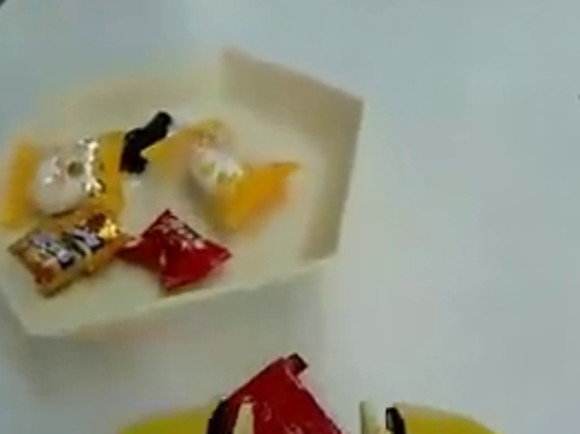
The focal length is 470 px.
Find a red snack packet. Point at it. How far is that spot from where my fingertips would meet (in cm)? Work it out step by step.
Where the fingertips would meet: at (348, 398), depth ≈ 12.8 cm
Red snack packet: at (170, 250), depth ≈ 19.2 cm
Forward = object depth − fingertip depth = 19.2 − 12.8 = 6.4 cm
Right of the fingertips ≈ -7.0 cm
Down from the fingertips ≈ -3.8 cm
Distance = √(forward² + right² + down²) = √(6.4² + (-7.0)² + (-3.8)²) = 10.2 cm
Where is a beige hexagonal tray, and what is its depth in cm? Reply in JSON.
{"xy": [283, 113], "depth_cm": 27.6}
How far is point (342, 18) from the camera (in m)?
0.434
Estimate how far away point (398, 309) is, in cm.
19.0
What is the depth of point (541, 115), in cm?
31.2
